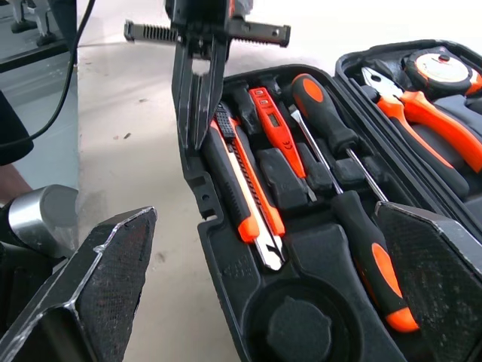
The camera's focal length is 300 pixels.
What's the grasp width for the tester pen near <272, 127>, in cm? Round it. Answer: around 2 cm
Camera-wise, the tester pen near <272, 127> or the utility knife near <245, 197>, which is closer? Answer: the utility knife
